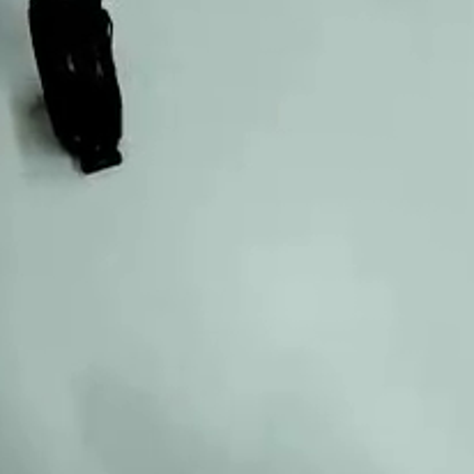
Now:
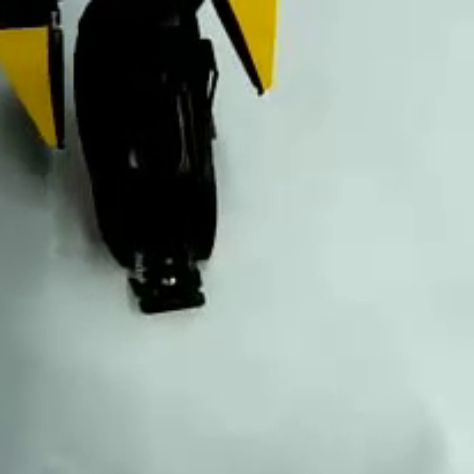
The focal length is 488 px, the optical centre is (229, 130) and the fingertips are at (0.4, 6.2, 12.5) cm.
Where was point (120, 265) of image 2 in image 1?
[66, 151]
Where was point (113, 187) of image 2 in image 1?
[57, 89]
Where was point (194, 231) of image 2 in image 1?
[111, 126]
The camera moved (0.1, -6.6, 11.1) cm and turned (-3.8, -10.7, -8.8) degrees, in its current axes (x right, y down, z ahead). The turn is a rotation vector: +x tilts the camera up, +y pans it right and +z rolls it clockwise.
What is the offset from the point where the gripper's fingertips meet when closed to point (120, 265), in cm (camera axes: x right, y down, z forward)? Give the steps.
Same point in image 1: (66, 151)
Lens distortion: small
Without the rotation = (66, 151) rotated by (3.8, 10.7, 8.8) degrees = (163, 101)
Disparity in y = 101 - 265 = -164 px
Pixels from centre = 101 - 130 = -29 px
Depth = (focal length * move down - pixels from centre * move ahead) / disparity = (488 * (-6.6) - (-29) * 11.1) / (-164) = (-3220.8 - (-321.9)) / (-164) = -2898.9 / (-164) = 17.7 cm
Right of the camera: about -4.1 cm
Down from the camera: about 5.1 cm
From the fingertips = (right, down, depth) - fingertips = (-4.1, 5.1, 17.7) - (0.4, 6.2, 12.5) = (-4.5, -1.1, 5.2) cm
Would closing now pinch that exact spot? no
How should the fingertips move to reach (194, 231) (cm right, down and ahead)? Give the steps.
Same point in image 1: (111, 126)
Lens distortion: small
Without the rotation = (111, 126) rotated by (3.8, 10.7, 8.8) degrees = (208, 83)
Disparity in y = 83 - 231 = -148 px
Pixels from centre = 83 - 130 = -47 px
Depth = (focal length * move down - pixels from centre * move ahead) / disparity = (488 * (-6.6) - (-47) * 11.1) / (-148) = (-3220.8 - (-521.7)) / (-148) = -2699.1 / (-148) = 18.2 cm
Right of the camera = (x - centre x) * depth / focal length = (194 - 229) * 18.2 / 488 = -1.3 cm
Down from the camera = (y - centre y) * depth / focal length = (231 - 130) * 18.2 / 488 = 3.8 cm
From the fingertips = (right, down, depth) - fingertips = (-1.3, 3.8, 18.2) - (0.4, 6.2, 12.5) = (-1.7, -2.4, 5.7) cm
Would closing now pinch that exact spot? no
